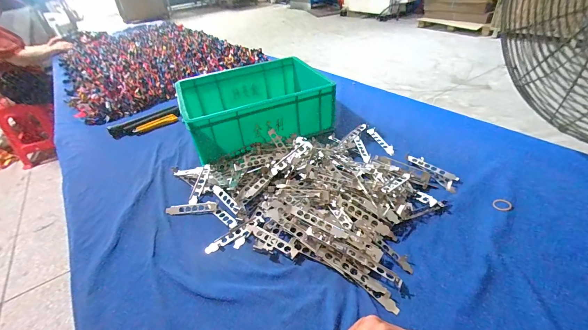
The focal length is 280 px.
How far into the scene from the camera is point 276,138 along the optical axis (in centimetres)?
70.9

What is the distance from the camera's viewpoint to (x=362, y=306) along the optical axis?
1.366ft

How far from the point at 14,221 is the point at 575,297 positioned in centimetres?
242.7

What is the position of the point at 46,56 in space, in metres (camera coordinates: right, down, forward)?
(-1.828, -0.804, 2.056)

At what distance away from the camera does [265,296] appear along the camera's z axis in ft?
1.470

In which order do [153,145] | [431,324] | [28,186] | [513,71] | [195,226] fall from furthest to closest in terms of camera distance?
1. [28,186]
2. [153,145]
3. [513,71]
4. [195,226]
5. [431,324]

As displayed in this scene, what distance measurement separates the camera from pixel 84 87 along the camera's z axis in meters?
1.235

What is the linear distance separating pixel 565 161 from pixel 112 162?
1.186 m

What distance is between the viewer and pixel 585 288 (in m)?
0.412

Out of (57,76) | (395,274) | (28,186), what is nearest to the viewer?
(395,274)

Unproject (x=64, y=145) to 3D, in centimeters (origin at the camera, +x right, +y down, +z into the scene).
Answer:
(-76.0, -6.4, 92.3)

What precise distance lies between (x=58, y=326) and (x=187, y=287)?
1.176m

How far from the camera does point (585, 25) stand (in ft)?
1.651

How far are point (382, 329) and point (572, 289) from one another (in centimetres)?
32.0

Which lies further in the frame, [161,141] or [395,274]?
[161,141]

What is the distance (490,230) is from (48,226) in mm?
2207

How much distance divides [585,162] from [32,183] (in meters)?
2.970

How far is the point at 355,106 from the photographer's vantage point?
36.91 inches

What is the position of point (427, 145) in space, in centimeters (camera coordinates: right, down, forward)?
(36.0, -5.3, 75.5)

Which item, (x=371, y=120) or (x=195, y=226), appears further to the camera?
(x=371, y=120)

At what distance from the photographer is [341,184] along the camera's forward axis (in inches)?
22.97

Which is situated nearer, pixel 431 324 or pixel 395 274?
pixel 431 324

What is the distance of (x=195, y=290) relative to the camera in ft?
1.529
